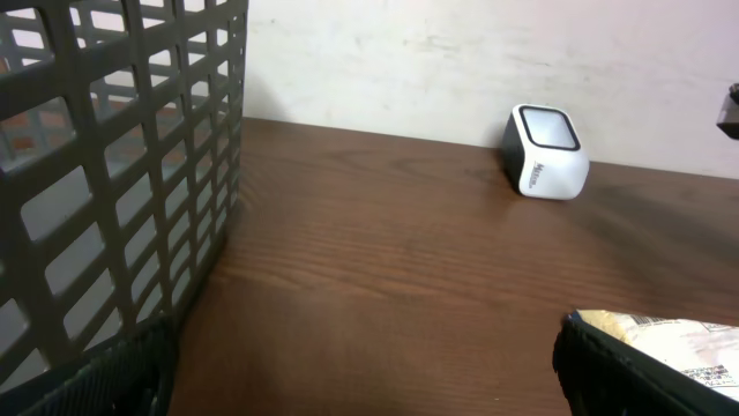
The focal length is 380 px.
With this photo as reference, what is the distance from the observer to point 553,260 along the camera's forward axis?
1.254 feet

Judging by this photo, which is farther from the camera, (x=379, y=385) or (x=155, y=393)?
(x=379, y=385)

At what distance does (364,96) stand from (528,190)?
0.268m

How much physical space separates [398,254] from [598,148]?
44.1 cm

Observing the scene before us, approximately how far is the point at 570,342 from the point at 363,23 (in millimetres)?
506

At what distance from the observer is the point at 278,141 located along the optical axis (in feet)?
1.699

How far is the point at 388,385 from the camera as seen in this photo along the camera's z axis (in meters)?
0.248

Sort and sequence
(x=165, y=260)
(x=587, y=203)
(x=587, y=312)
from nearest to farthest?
(x=165, y=260) < (x=587, y=312) < (x=587, y=203)

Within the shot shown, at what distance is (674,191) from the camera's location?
562 mm

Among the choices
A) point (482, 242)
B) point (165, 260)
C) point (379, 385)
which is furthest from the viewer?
point (482, 242)

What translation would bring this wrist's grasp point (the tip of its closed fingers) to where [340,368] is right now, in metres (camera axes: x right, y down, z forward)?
(-0.020, 0.074, 0.158)

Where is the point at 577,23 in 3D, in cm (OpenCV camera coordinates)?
(27.9, -25.1, 50.3)

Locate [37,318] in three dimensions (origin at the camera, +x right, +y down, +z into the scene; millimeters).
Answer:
(-105, 34, 116)

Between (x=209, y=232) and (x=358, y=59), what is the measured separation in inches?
13.91

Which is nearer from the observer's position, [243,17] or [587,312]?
[243,17]

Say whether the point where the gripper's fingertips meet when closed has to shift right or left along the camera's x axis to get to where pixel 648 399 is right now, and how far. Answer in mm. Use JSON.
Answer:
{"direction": "right", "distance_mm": 52}

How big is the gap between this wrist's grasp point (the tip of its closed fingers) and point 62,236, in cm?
10.6

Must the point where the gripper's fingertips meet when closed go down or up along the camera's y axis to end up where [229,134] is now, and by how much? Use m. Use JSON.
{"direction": "up", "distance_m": 0.091}

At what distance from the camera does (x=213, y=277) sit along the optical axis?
0.301 m

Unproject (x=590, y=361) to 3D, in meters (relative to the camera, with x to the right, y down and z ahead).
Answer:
(0.050, 0.035, 0.084)

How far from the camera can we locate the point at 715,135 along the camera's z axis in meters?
0.585

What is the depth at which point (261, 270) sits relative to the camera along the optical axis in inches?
12.40

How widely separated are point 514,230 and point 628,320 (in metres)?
0.140

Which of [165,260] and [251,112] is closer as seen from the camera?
[165,260]

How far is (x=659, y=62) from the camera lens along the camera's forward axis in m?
0.527

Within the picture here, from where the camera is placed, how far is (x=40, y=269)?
115mm

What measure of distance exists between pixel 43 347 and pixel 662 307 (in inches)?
17.33
